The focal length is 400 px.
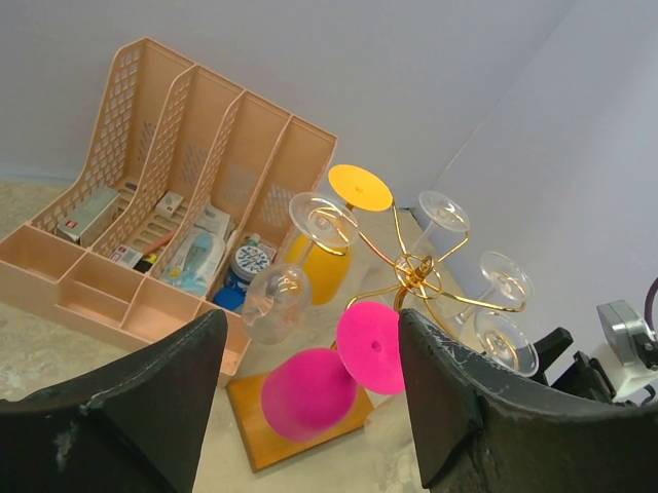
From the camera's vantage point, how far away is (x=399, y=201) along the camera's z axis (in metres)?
1.153

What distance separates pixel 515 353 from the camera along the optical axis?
36.0 cm

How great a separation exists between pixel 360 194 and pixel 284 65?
1.343ft

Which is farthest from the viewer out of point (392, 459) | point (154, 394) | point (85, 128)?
point (85, 128)

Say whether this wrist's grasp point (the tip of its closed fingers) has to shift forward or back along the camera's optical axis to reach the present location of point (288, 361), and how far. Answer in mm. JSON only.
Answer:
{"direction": "forward", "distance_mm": 232}

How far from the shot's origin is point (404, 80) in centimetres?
82.8

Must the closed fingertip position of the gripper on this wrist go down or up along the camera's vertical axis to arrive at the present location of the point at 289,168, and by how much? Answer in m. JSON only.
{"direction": "up", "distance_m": 0.163}

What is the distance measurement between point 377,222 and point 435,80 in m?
0.360

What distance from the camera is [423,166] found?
107.0cm

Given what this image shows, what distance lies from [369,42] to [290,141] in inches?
10.25

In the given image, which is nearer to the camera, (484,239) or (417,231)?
(484,239)

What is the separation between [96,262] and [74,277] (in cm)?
3.1

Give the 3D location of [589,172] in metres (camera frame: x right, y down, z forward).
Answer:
(0.518, -0.158, 0.802)

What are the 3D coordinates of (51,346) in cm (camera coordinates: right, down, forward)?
(-36.2, 12.4, 50.7)

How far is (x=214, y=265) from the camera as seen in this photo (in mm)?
650

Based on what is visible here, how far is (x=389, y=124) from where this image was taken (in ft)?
2.973

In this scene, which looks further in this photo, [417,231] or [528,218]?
[417,231]

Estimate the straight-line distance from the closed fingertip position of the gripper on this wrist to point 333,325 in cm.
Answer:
60.2

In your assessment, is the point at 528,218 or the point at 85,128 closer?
the point at 85,128

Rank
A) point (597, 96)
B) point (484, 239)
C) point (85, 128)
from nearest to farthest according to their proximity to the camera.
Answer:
point (85, 128)
point (597, 96)
point (484, 239)

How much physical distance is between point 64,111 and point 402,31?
598mm

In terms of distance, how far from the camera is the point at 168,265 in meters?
0.627

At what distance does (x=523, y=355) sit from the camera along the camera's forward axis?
363 mm

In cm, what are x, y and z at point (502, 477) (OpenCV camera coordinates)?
(2.7, 3.6, 6.3)

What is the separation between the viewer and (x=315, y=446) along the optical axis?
56.8cm

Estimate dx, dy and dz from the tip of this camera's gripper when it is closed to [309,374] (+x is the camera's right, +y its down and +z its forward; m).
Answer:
(-0.013, 0.086, 0.208)

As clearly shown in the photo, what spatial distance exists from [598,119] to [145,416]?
0.956 meters
